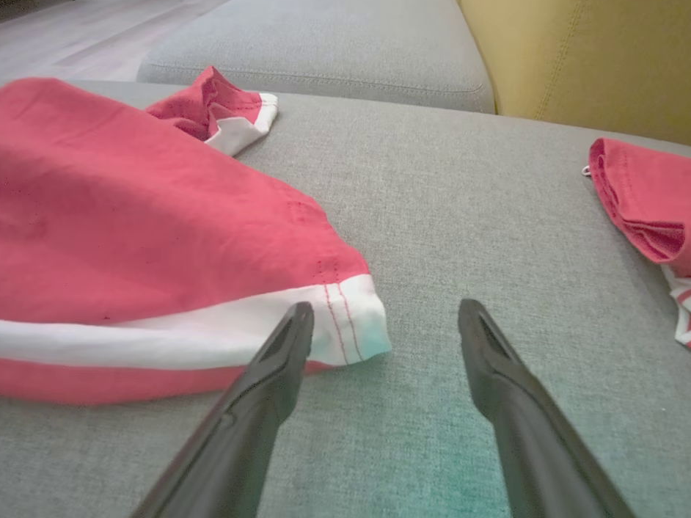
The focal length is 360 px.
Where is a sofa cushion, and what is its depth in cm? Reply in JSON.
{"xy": [352, 43], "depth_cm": 54.6}
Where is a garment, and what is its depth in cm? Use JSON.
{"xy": [117, 254], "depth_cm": 14.1}
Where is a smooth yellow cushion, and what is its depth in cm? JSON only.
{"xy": [662, 64], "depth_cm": 40.6}
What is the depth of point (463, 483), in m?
0.13
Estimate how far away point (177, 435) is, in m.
0.13
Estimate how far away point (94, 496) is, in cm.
11.6
